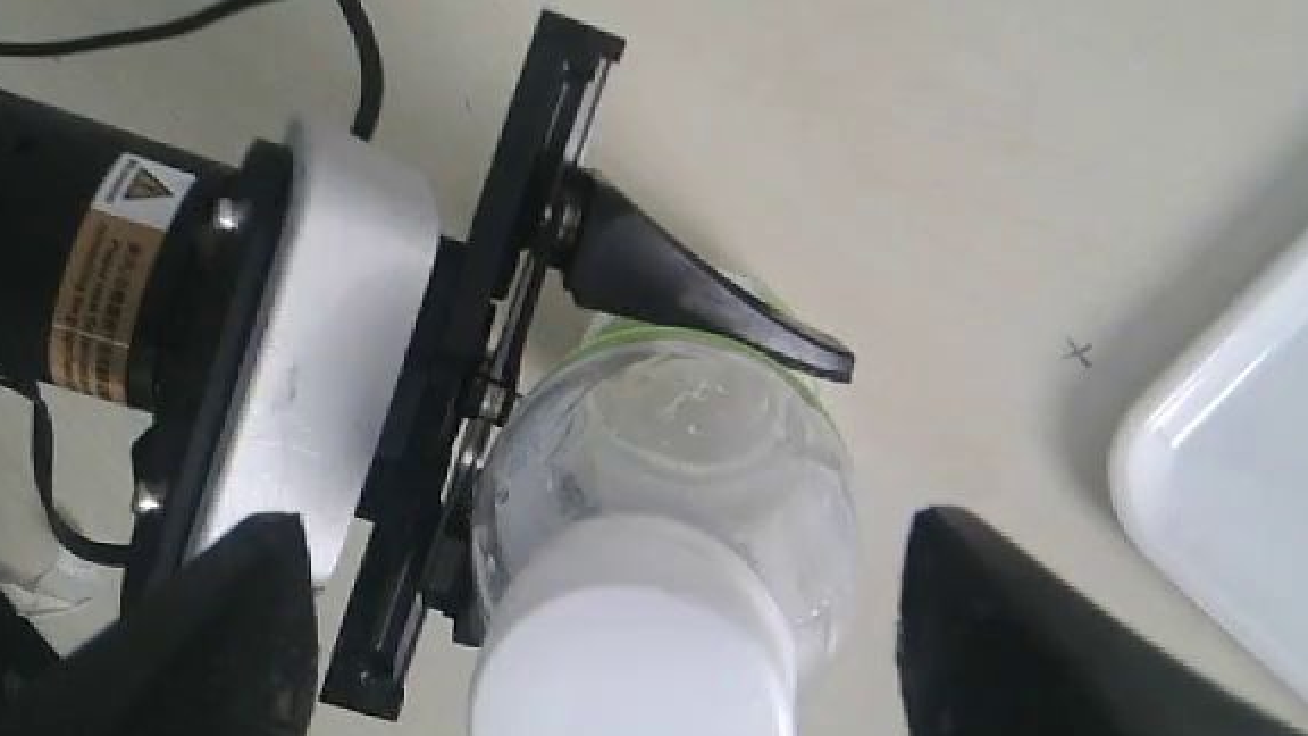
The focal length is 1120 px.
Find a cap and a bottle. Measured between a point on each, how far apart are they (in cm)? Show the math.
Cap: at (634, 675), depth: about 13.4 cm
Bottle: at (664, 519), depth: about 15.2 cm
Gap in the image plane: about 1.5 cm
Depth gap = 15.2 - 13.4 = 1.8 cm
Total distance = sqrt(gap in the image plane^2 + depth gap^2) = sqrt(1.5^2 + 1.8^2) = 2.3 cm
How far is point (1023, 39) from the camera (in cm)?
34.5
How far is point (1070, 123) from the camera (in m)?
0.34
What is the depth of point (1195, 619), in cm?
32.5
